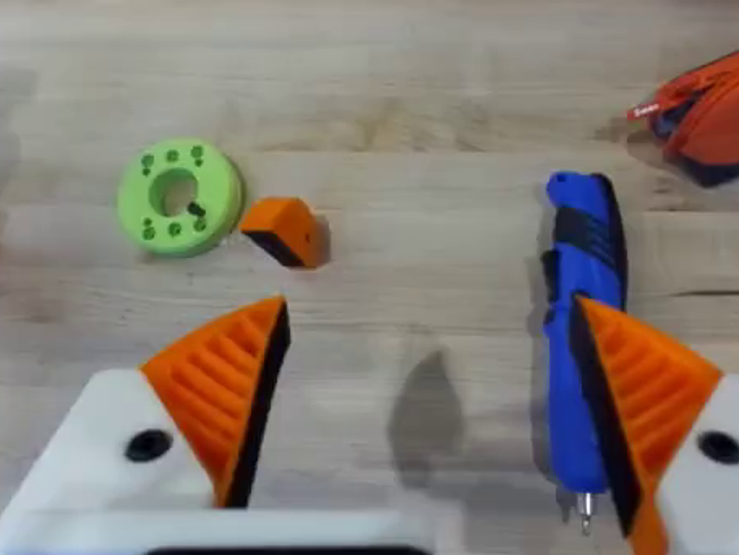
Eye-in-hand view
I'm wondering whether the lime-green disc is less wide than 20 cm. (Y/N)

Y

